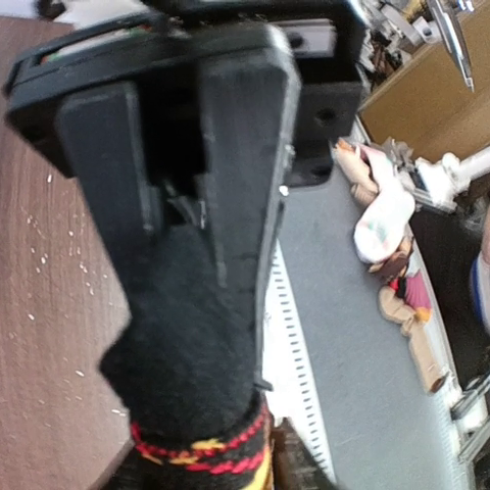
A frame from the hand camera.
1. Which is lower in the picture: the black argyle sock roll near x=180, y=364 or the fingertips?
the fingertips
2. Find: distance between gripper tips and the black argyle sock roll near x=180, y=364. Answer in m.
0.056 meters
